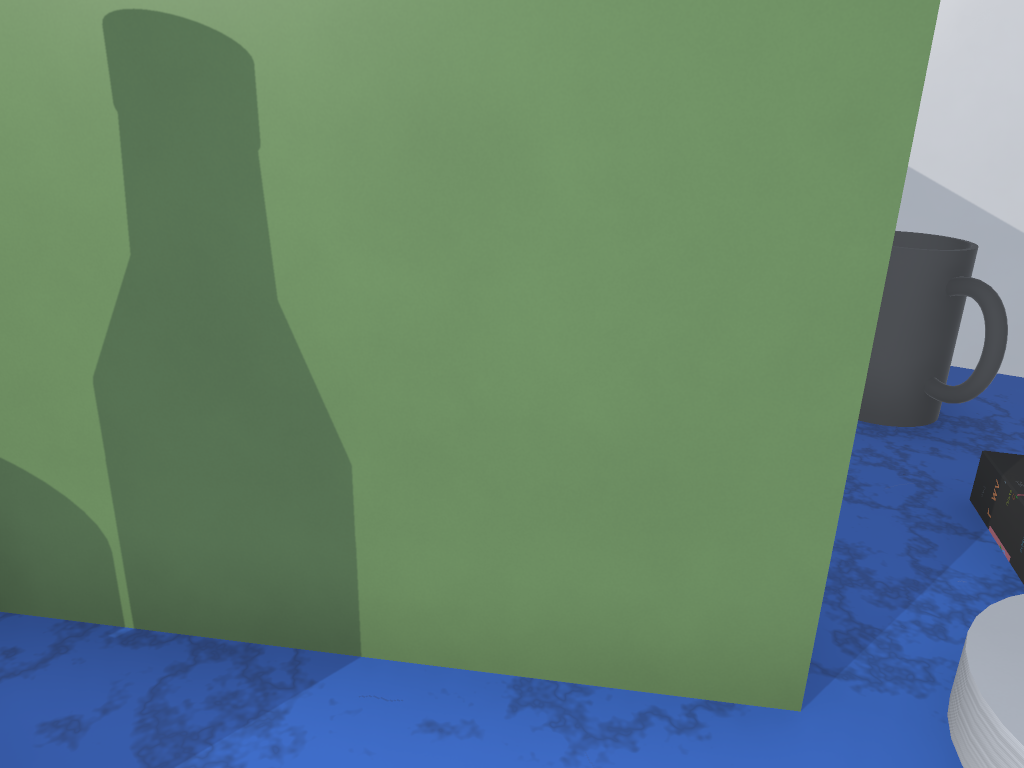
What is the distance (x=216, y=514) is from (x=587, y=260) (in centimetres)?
13.9

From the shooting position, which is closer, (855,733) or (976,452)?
(855,733)

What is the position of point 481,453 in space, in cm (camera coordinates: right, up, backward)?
(-0.9, -2.0, -22.1)

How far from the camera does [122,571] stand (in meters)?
0.25

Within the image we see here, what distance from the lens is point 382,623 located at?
0.25 m

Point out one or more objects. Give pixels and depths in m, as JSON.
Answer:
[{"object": "mug", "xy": [928, 331], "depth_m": 0.427}]

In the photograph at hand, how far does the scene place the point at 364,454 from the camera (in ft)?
0.74

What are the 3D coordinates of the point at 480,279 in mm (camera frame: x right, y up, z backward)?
(-8, 27, -204)

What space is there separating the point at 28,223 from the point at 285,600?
0.439ft

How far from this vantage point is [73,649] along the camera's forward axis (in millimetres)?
251

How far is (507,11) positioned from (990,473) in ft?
0.97

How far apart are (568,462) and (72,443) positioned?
6.03 inches

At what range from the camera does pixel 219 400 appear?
22.7cm

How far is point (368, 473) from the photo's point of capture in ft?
0.75

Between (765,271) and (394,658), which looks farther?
(394,658)

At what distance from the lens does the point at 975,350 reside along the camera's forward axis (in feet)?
2.30

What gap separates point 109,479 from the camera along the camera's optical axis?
243 mm

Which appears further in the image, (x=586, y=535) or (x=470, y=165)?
(x=586, y=535)
